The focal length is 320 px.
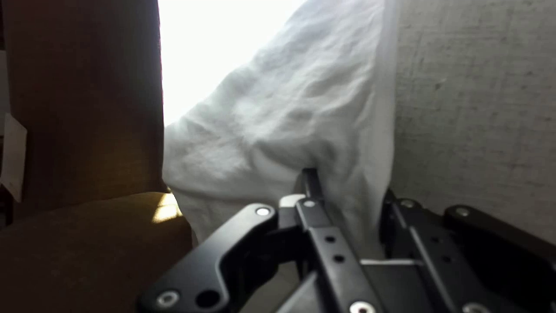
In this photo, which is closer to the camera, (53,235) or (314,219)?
(314,219)

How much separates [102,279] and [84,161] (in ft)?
1.255

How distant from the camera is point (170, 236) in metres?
0.632

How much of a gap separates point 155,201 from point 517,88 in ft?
2.554

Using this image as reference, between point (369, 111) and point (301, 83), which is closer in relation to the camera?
point (369, 111)

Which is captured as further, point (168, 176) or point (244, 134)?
point (168, 176)

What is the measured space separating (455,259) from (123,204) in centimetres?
82.0

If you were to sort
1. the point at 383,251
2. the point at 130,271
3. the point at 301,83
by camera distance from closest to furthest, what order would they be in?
the point at 383,251 < the point at 301,83 < the point at 130,271

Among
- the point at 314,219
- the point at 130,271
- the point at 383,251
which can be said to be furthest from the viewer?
the point at 130,271

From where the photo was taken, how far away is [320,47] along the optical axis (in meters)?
0.174

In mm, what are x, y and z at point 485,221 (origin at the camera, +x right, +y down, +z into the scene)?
(73, 23, 114)

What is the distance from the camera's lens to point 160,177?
912 millimetres

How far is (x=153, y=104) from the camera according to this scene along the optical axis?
868 millimetres

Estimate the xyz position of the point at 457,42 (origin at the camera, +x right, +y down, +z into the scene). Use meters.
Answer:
(0.087, -0.057, 0.158)

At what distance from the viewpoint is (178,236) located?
634mm

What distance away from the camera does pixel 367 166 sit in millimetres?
147

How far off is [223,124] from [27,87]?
769 millimetres

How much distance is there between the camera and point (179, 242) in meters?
0.617

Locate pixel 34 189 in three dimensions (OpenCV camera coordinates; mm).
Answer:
(-584, 77, 759)

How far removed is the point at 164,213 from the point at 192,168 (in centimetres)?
54.5

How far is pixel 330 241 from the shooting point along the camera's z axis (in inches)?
3.81

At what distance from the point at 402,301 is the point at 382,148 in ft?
0.252

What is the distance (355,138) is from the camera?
15.2 centimetres
